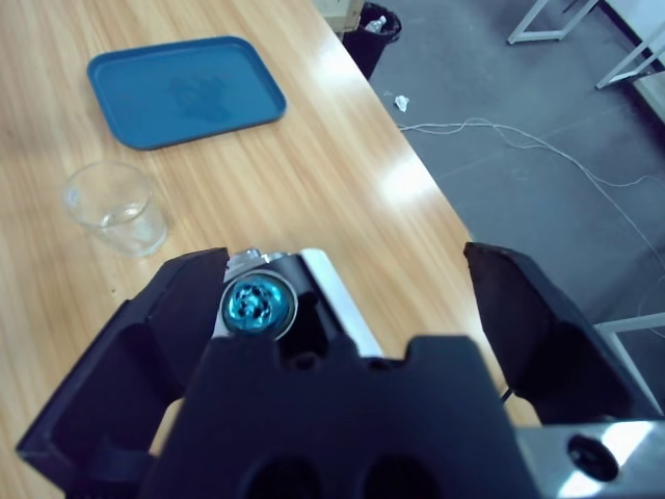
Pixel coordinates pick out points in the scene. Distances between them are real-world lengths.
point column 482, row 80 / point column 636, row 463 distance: 100.0 inches
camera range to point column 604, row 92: 97.7 inches
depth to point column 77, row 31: 17.1 inches
